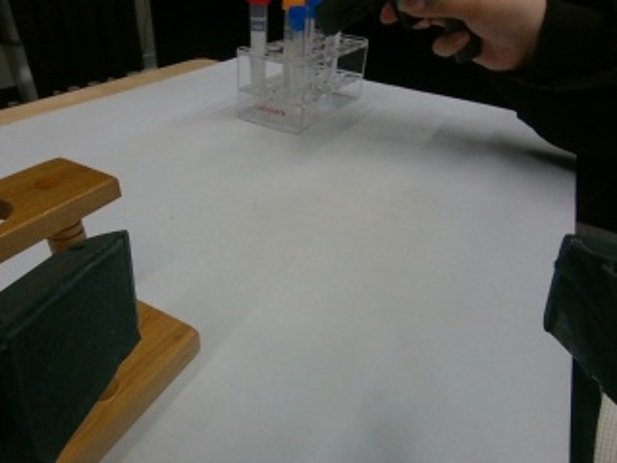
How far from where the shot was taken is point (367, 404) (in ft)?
0.61

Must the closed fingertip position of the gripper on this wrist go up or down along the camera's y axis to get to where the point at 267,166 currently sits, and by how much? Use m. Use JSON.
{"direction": "up", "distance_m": 0.064}

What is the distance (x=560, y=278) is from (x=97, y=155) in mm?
371

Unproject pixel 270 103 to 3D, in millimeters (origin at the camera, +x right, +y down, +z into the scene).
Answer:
(-39, -134, 437)

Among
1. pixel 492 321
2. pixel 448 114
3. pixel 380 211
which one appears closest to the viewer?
pixel 492 321

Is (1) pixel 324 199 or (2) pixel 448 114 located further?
(2) pixel 448 114

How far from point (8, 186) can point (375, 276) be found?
191mm

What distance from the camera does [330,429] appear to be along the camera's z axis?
17.5 cm

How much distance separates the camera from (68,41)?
2.07 m

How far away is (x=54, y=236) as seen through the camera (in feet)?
0.51

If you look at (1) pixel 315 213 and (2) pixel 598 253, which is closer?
(2) pixel 598 253

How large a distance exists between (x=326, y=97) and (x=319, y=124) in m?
0.09

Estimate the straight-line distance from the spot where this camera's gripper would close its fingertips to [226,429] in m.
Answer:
0.10

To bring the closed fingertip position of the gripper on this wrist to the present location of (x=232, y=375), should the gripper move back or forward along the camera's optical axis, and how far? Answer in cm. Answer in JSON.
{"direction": "forward", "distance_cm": 8.0}

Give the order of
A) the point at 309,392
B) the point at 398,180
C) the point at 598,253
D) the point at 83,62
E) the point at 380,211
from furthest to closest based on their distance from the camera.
the point at 83,62 → the point at 398,180 → the point at 380,211 → the point at 309,392 → the point at 598,253

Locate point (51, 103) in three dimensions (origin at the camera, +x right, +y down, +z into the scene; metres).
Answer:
(-0.319, -0.159, 0.508)

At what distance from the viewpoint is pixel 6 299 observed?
2.36 inches

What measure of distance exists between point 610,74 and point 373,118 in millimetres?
226

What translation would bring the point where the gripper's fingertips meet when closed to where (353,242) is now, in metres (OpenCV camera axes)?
(0.023, 0.001, 0.173)

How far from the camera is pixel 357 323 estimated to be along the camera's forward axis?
0.23 m

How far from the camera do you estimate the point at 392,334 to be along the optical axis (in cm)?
22.0

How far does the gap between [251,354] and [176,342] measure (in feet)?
0.12

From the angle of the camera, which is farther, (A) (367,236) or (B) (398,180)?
(B) (398,180)

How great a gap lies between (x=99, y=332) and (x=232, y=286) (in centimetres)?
16.8

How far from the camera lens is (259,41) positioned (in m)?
0.41

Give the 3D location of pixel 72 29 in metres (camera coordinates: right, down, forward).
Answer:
(-1.187, -1.014, 2.058)

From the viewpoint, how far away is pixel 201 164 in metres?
0.36
